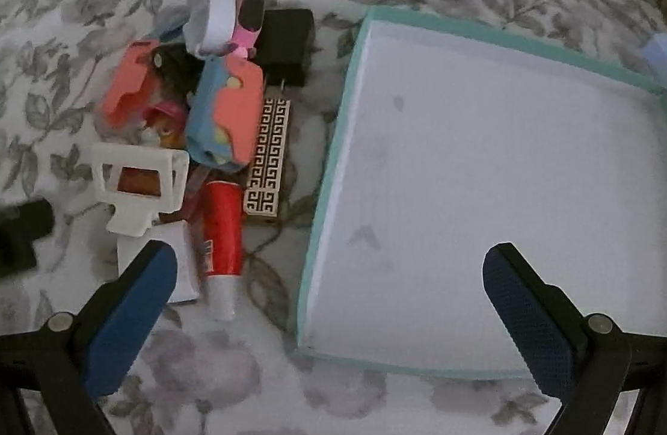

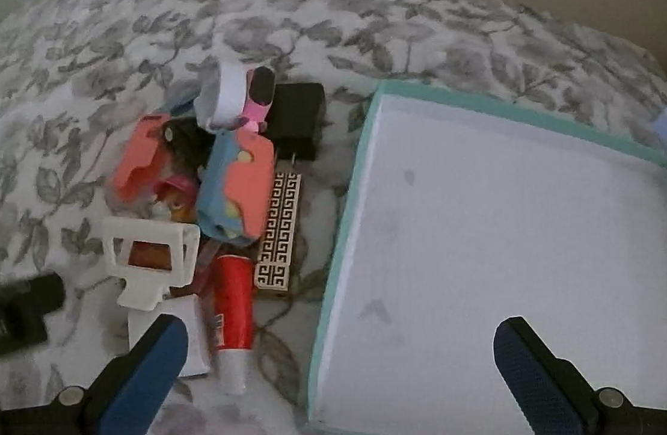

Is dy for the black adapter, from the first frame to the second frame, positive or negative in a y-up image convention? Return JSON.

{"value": "negative"}

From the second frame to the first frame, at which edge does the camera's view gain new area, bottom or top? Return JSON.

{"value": "bottom"}

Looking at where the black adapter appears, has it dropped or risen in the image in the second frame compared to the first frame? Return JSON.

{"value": "dropped"}

